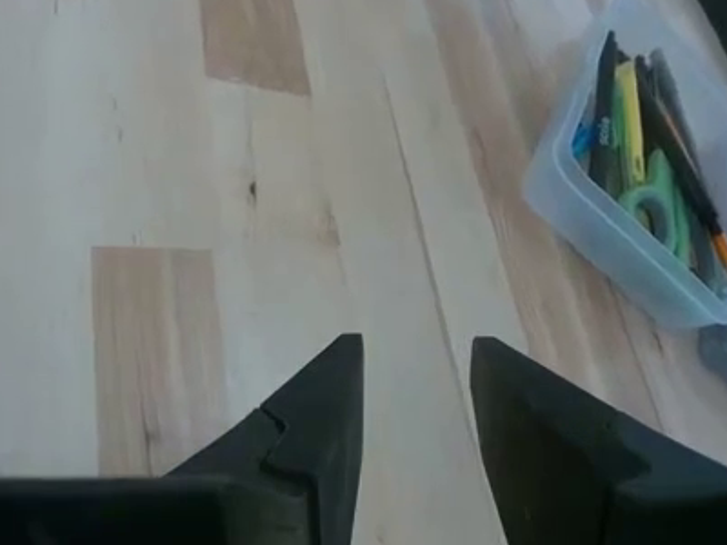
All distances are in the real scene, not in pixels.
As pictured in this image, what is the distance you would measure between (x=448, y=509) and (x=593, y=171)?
0.199 meters

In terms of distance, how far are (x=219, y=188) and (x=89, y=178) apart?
0.043 metres

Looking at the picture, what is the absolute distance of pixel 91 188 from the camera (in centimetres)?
18.6

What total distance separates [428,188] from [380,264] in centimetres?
5.2

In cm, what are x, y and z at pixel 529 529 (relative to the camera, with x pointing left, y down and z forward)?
(-2.2, 3.5, 8.0)

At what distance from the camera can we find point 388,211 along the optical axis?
250 millimetres

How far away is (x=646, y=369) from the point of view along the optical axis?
30.2 centimetres

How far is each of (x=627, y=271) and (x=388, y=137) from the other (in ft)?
0.462

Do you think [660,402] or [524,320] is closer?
[524,320]

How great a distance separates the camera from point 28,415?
15.5cm

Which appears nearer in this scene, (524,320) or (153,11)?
(153,11)

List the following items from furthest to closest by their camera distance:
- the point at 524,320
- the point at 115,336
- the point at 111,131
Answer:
the point at 524,320 > the point at 111,131 > the point at 115,336

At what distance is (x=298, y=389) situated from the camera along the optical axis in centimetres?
8.1

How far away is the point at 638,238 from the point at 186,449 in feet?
0.732

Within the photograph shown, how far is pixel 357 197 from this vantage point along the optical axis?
9.63 inches

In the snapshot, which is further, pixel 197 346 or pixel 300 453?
pixel 197 346

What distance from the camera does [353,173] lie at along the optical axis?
0.248m

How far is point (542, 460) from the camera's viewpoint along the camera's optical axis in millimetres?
75

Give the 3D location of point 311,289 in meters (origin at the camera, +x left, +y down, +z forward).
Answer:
(0.019, 0.006, 0.216)

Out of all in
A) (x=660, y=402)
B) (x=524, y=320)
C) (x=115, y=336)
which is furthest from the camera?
(x=660, y=402)

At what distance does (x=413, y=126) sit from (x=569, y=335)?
0.408 feet

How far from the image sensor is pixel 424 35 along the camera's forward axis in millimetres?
315

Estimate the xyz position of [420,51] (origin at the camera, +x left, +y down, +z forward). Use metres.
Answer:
(-0.030, -0.116, 0.307)
